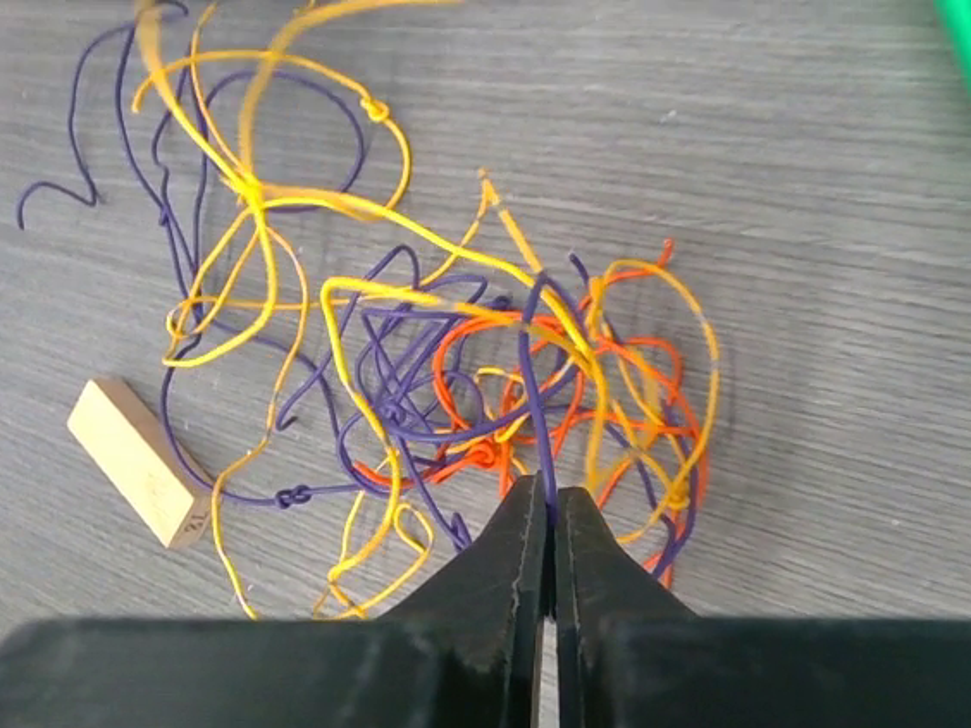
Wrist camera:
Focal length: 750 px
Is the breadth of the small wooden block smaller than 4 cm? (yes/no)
Yes.
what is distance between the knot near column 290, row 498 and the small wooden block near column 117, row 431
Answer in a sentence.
Between the knot near column 290, row 498 and the small wooden block near column 117, row 431, the distance is 8.0 cm.
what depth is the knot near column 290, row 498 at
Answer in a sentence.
The image puts the knot near column 290, row 498 at a depth of 26.9 cm.
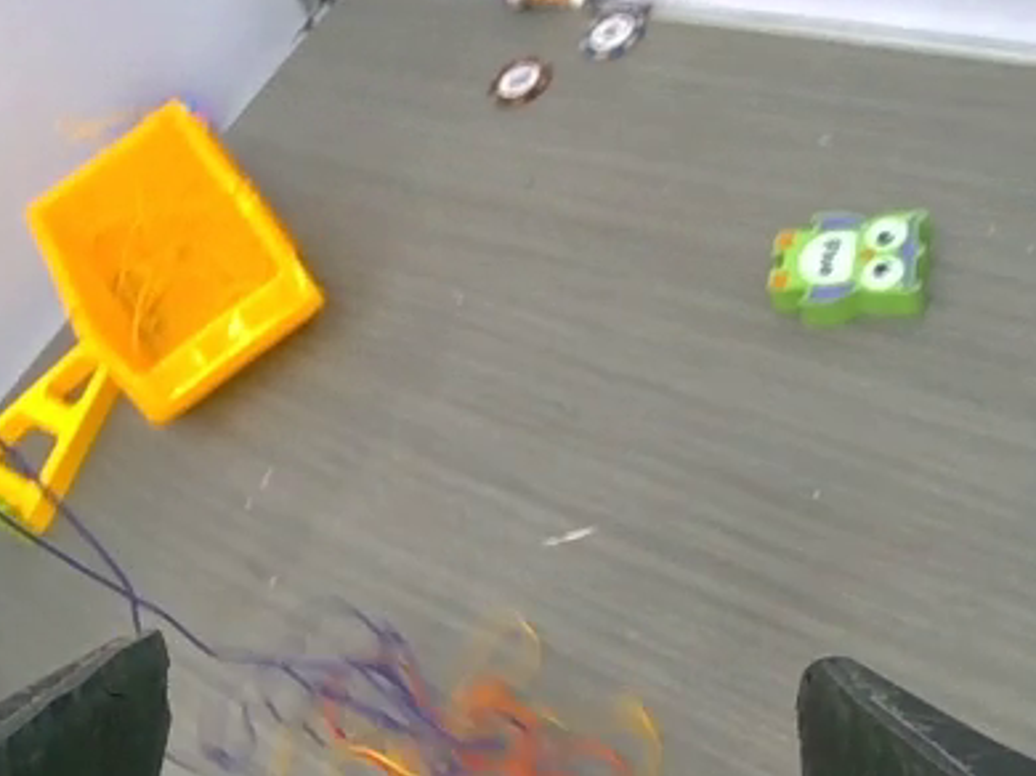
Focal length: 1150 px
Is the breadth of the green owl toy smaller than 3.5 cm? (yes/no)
No.
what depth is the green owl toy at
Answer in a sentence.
The image puts the green owl toy at a depth of 53.1 cm.
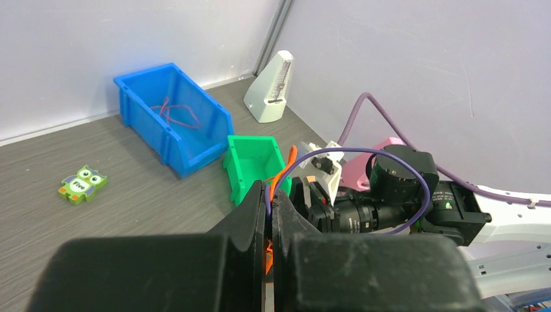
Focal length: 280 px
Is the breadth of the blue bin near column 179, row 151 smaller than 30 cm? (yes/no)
Yes.
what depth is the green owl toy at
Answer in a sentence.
The image puts the green owl toy at a depth of 50.5 cm.
